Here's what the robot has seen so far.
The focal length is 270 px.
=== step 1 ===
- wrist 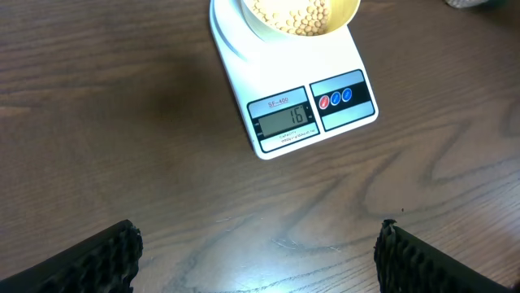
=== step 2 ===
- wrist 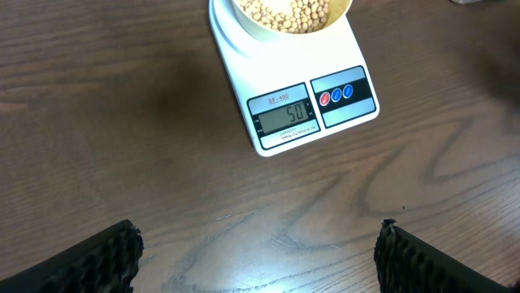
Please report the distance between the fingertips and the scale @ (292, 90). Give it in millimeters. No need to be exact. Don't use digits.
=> Two hundred eight millimetres
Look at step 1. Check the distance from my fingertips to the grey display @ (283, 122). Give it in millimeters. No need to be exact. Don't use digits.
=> One hundred ninety-four millimetres
